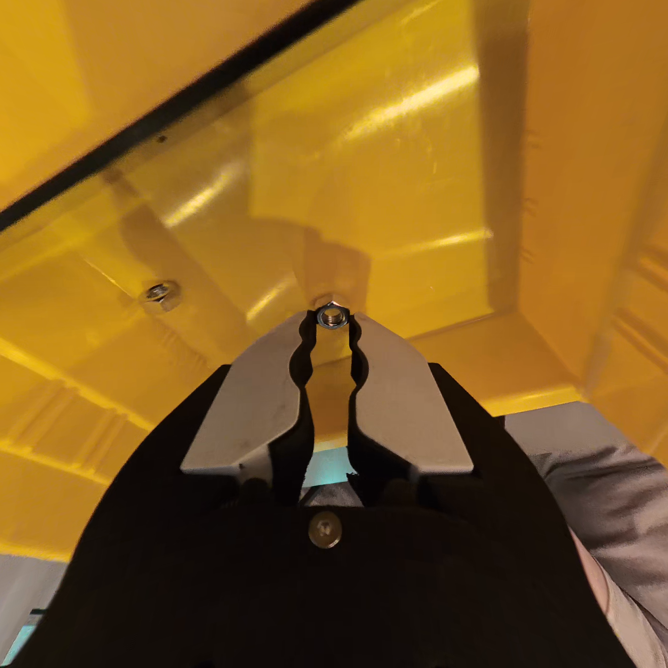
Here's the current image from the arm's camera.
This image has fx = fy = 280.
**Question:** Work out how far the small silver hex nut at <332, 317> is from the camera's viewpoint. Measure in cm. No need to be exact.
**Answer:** 14 cm

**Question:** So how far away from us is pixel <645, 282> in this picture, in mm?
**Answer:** 75 mm

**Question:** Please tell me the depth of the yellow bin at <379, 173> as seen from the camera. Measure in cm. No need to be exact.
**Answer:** 11 cm

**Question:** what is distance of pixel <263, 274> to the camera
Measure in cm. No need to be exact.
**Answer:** 13 cm

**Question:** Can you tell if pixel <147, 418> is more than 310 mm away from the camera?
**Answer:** no

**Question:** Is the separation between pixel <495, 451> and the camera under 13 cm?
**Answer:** yes

